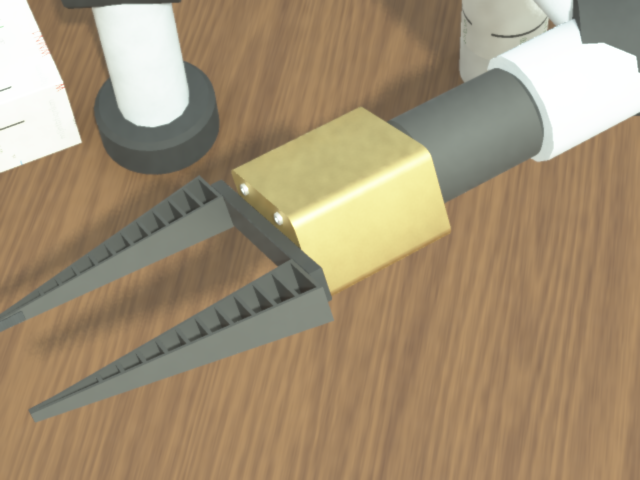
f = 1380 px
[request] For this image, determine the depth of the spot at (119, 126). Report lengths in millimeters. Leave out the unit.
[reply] 952
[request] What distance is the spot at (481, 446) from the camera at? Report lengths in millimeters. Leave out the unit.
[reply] 840
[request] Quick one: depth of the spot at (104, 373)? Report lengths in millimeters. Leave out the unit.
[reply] 509
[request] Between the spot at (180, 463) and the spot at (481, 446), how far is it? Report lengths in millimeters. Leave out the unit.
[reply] 183
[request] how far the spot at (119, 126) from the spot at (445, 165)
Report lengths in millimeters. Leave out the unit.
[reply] 436
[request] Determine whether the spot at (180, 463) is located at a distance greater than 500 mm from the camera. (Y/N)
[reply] Y
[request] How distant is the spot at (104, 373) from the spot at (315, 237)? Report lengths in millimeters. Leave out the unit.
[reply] 96
